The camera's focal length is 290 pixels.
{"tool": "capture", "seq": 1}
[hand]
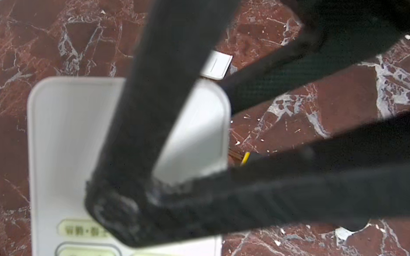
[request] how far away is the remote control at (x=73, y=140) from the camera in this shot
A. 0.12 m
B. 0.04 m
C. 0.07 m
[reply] C
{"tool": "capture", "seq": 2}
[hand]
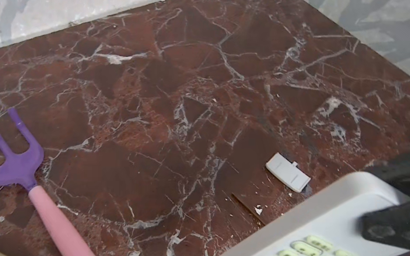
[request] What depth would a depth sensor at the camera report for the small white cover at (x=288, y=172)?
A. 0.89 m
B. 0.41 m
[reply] B
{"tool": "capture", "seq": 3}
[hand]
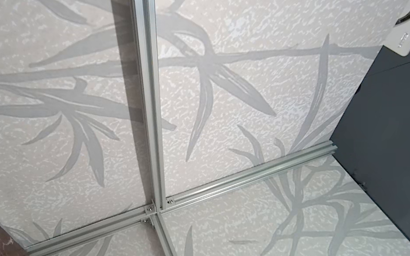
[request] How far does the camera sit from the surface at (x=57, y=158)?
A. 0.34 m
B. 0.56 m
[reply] B
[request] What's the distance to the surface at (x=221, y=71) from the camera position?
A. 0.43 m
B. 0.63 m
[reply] B
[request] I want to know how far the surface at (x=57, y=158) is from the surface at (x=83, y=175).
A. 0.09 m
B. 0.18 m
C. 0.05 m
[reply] A
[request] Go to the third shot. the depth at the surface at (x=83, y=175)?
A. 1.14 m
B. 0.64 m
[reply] B
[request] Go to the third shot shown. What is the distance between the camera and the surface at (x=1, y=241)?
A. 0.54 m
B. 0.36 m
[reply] A
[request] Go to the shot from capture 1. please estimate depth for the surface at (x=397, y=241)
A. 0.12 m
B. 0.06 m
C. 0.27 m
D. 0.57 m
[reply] C
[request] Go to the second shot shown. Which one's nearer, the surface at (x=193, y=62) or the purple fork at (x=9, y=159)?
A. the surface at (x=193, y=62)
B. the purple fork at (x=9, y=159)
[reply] B
